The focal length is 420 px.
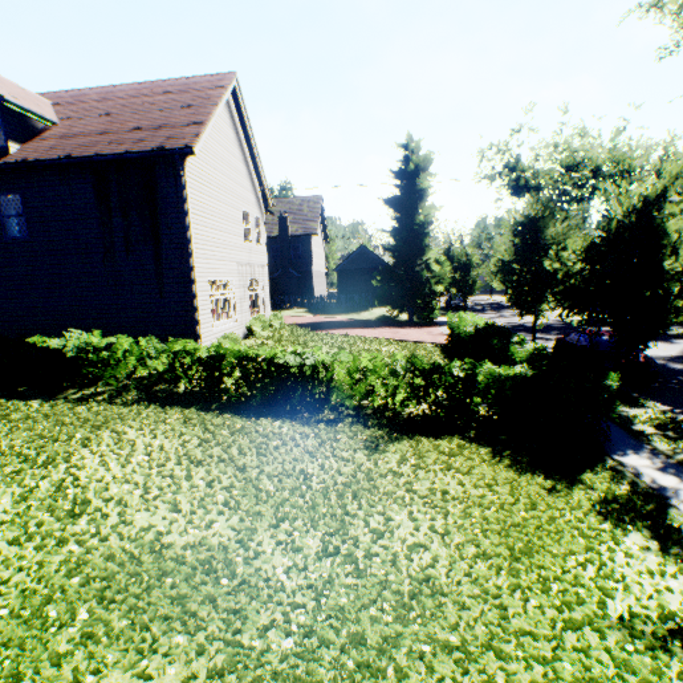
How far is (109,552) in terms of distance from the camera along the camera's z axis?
4.92 meters

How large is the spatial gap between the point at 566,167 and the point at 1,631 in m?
43.0

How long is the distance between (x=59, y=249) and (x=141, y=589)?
48.2 feet

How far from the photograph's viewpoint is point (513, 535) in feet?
20.1

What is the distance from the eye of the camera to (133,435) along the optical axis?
8.46m

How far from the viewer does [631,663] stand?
13.8ft

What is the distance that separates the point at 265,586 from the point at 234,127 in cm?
1975

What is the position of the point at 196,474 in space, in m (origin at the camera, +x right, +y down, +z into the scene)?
(-2.47, 2.27, 6.99)

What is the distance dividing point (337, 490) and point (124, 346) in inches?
338

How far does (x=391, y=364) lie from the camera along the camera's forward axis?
10637 mm

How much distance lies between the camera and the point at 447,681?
3767 millimetres

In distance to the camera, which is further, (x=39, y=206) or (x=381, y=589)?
(x=39, y=206)

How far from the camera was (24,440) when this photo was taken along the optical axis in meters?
7.68

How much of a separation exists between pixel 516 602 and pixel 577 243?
17.2m

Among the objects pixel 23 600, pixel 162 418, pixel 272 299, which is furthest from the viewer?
pixel 272 299

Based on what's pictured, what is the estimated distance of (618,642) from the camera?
14.4 ft

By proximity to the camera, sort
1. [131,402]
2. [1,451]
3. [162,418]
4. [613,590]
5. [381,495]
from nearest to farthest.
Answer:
[613,590] < [381,495] < [1,451] < [162,418] < [131,402]

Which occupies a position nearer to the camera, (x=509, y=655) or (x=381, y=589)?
(x=509, y=655)

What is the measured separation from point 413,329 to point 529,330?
7948mm

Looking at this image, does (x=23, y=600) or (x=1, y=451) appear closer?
(x=23, y=600)

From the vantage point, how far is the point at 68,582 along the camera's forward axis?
14.0 feet

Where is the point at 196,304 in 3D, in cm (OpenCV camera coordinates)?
(-516, -128, 1493)

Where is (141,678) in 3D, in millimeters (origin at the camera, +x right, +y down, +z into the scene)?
(-1731, 2913, 3416)
